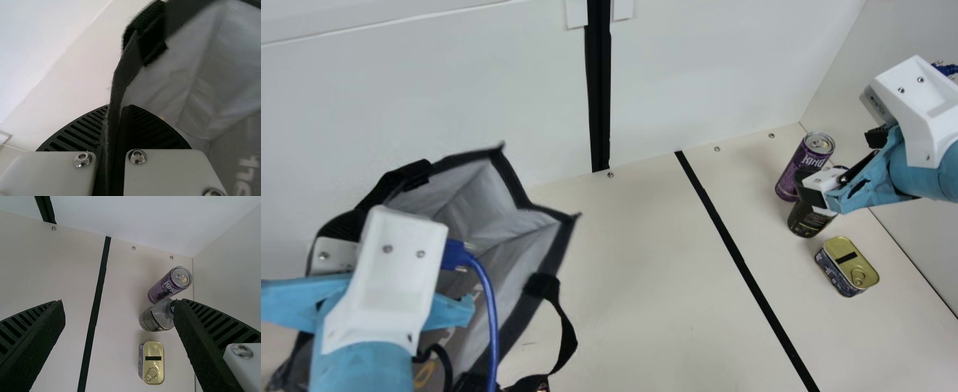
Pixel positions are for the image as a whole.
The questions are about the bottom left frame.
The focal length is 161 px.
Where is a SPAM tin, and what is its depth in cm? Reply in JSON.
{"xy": [153, 362], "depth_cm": 39.8}
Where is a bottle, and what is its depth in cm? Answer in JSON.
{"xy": [151, 319], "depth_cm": 37.5}
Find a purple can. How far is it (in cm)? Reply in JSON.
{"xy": [165, 288], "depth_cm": 39.1}
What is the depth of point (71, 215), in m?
0.461
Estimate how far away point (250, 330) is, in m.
0.070
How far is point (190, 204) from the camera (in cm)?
39.3
